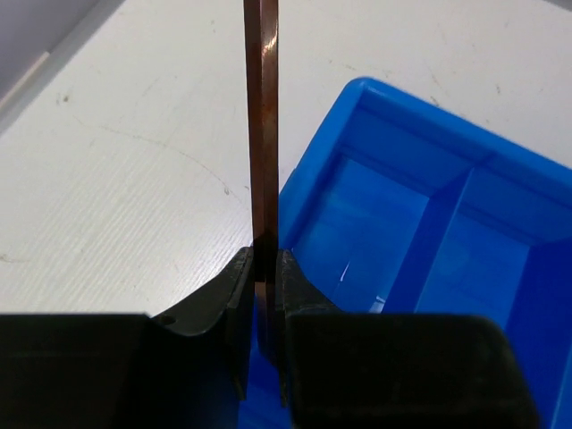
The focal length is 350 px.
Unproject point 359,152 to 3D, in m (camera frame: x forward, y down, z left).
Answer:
(0.258, -0.048, -0.059)

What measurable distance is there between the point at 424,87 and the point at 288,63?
119 millimetres

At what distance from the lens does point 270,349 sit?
0.15m

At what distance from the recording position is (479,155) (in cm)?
20.4

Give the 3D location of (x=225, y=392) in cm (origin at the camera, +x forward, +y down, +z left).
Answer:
(7.6, 3.8, 1.2)

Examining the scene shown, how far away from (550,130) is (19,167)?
432 mm

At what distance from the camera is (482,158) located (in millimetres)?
205

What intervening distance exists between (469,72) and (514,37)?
2.55 inches

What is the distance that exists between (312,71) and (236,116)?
3.09 inches

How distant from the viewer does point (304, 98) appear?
0.29 metres

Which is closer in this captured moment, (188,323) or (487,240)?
(188,323)

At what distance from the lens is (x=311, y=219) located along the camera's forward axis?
25.9 cm

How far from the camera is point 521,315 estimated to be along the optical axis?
0.768 ft

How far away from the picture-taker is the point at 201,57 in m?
0.30

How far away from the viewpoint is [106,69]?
0.962ft

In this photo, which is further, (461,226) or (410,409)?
(461,226)

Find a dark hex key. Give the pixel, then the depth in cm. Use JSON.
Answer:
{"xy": [261, 117], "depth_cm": 11.2}
